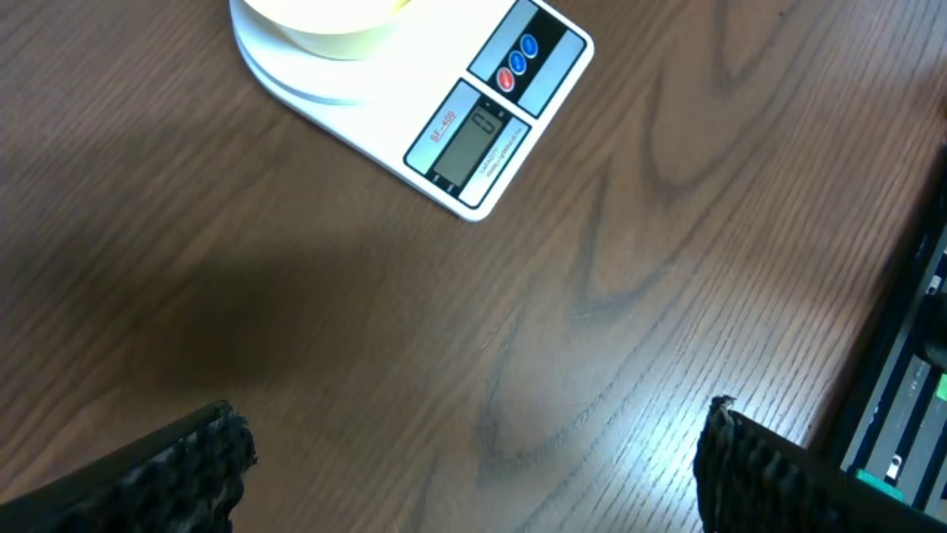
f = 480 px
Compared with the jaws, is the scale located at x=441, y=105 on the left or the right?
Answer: left
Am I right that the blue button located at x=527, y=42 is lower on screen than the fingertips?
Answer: nope
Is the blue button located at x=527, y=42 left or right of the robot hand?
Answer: right
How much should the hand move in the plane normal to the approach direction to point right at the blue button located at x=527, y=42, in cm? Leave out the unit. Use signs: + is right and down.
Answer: 3.3, -6.7
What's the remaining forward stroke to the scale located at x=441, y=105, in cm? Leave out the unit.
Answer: 24.3
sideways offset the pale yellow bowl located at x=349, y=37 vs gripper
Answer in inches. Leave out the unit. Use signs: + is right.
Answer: -2.6
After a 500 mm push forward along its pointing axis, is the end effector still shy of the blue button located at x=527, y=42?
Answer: nope
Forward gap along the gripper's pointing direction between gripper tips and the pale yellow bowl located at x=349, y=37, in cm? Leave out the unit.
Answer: 20.6
